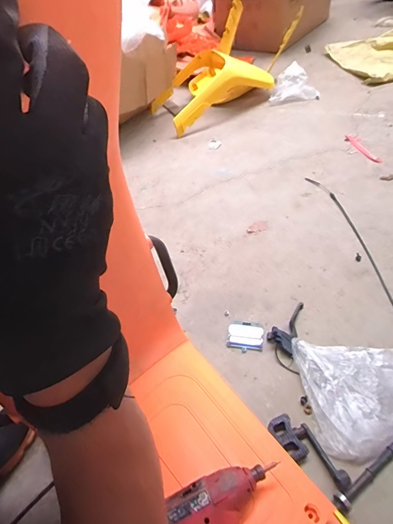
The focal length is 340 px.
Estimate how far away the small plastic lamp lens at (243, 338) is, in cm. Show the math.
Opposite edges: (227, 336), (263, 336)
Real size: about 9.1 cm
Apparent size = 263 - 227 = 36 px
Depth = focal length * real size / apparent size = 340 * 9.1 / 36 = 85.9 cm
